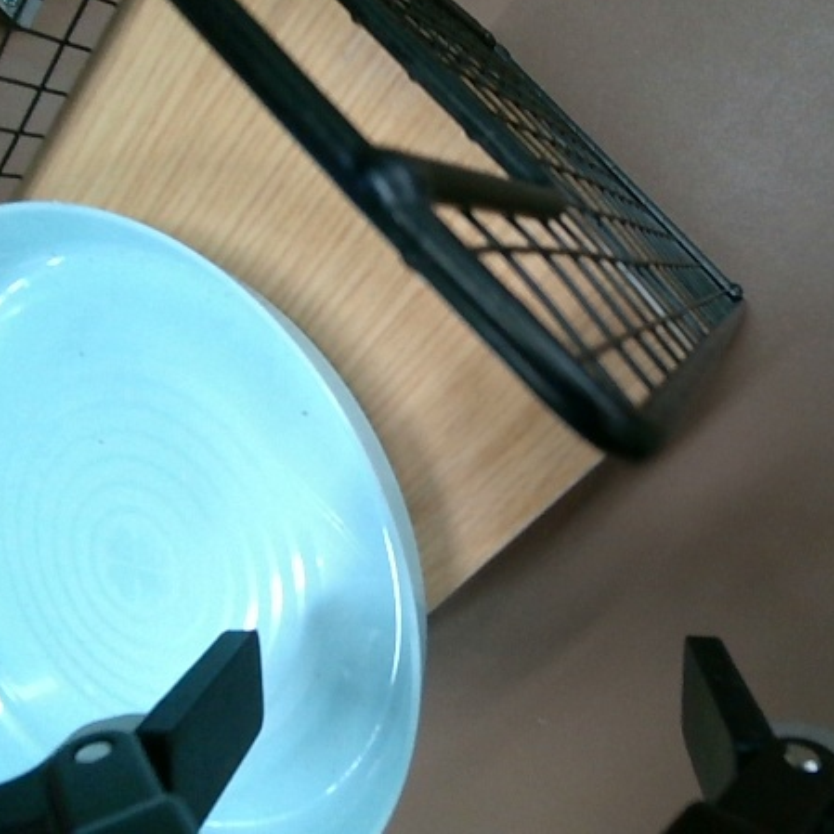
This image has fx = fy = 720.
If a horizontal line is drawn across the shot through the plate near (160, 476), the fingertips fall below it.
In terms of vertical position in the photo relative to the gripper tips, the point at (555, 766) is further down.
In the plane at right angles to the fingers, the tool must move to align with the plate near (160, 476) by 10 centimeters to the left and 3 centimeters up.
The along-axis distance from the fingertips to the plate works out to 6 centimeters.
